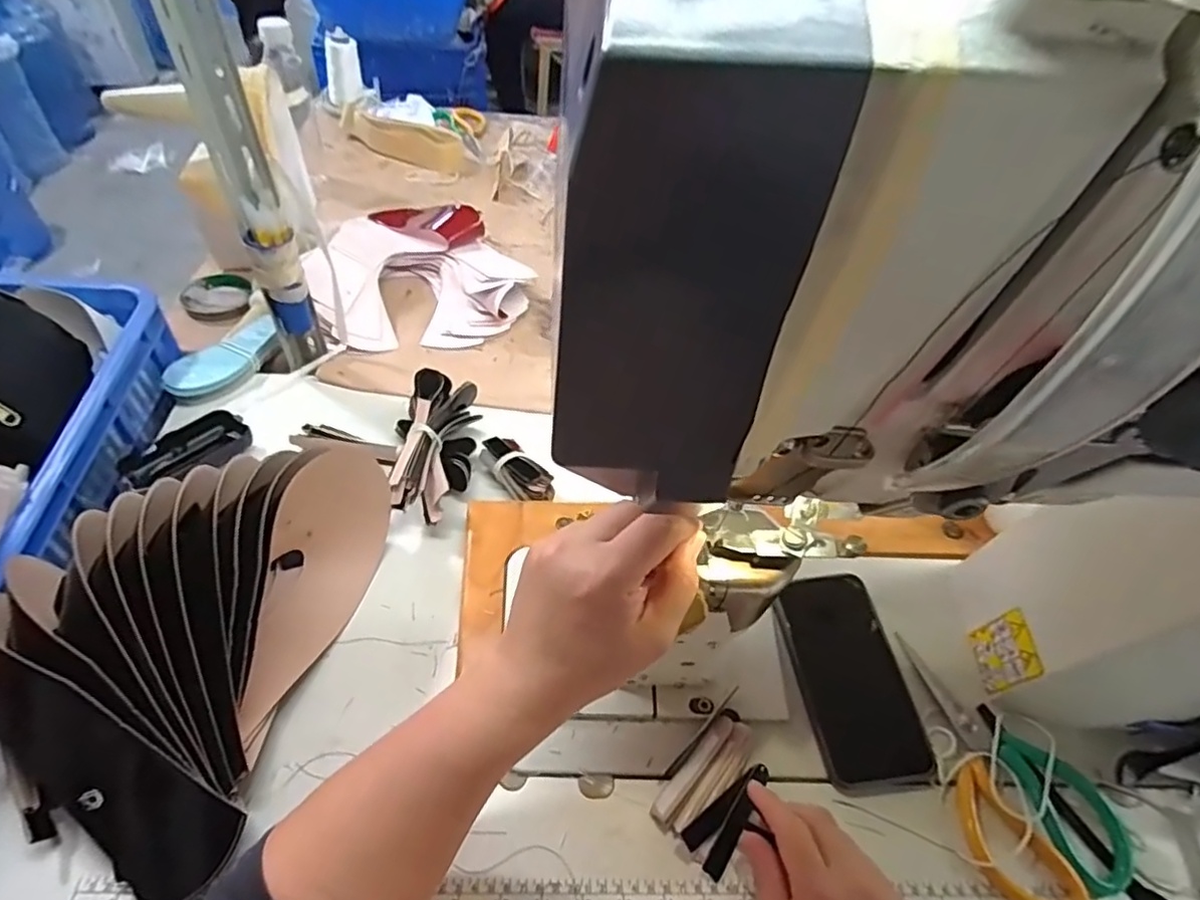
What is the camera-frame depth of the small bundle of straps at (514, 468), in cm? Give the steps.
Edges: (483, 440), (548, 501)
True size parallel to the image plane ≈ 8.1 cm
Apparent size = sqrt((548 - 483)^2 + (501 - 440)^2) = 89 px
Focal length ≈ 630 px
Distance = focal length * true size / apparent size = 630 * 8.1 / 89 = 57.3 cm
